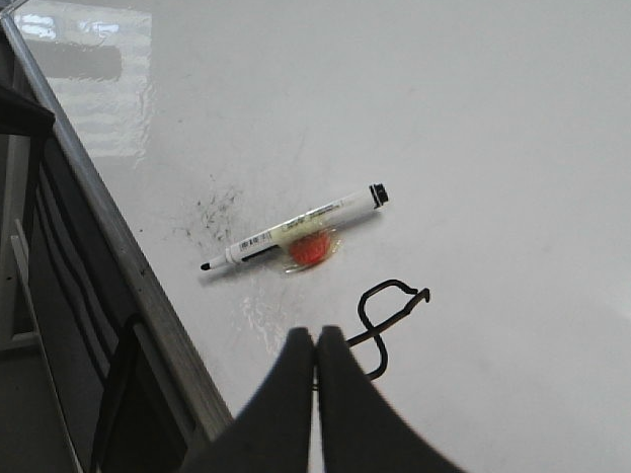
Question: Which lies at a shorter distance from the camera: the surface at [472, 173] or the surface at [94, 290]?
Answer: surface at [472, 173]

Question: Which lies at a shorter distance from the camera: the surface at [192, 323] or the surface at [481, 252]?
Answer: surface at [481, 252]

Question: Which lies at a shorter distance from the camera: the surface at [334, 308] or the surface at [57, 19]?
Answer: surface at [334, 308]

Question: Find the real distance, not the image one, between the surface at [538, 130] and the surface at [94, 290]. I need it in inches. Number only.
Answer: 19.5

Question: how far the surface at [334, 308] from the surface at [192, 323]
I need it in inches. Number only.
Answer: 4.1

